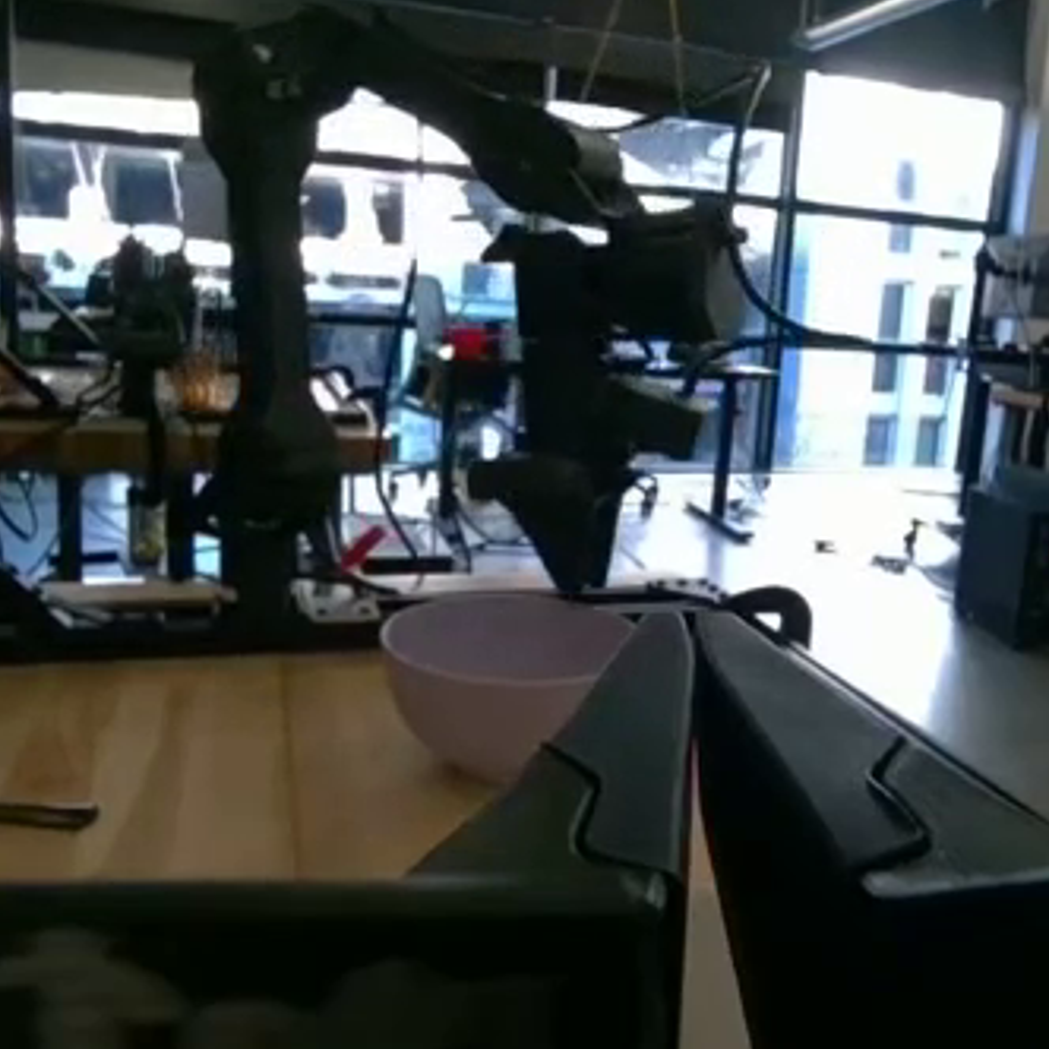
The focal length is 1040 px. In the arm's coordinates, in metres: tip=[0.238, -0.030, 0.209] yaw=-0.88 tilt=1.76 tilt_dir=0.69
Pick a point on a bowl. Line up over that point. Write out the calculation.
Bowl: pixel (469, 718)
Where the gripper would land: below the image
Gap right in the image: about -0.078 m
Gap up in the image: about 0.398 m
Image right, in the arm's axes = (cos(yaw), sin(yaw)) = (cos(-0.88), sin(-0.88)) = (0.637, -0.771)
Image up, in the arm's axes = (-sin(yaw), cos(yaw)) = (0.771, 0.637)
Move = gap right * image right + gap up * image up = -0.078 * (0.637, -0.771) + 0.398 * (0.771, 0.637) = (0.257, 0.314) m
Target = tip + move = (0.238, -0.030) + (0.257, 0.314) = (0.495, 0.284) m
Distance to move = sqrt(0.257^2 + 0.314^2) = 0.406 m
Lined up already (within 0.02 m)? 0.406 >= 0.02, so no
